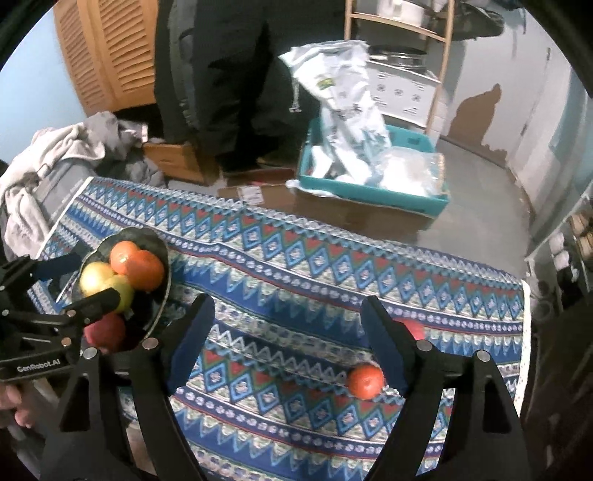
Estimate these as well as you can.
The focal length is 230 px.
[request] Give me the range from the camera to point x=327, y=94. Measure in millimeters.
[reply] ~396 millimetres
[request] How far does the camera sit from point x=373, y=303? Measure in millimeters.
[reply] ~103 millimetres
[request] How far away does point x=441, y=305 sit from the point where this was shot? Measure in millimeters.
[reply] ~288 millimetres
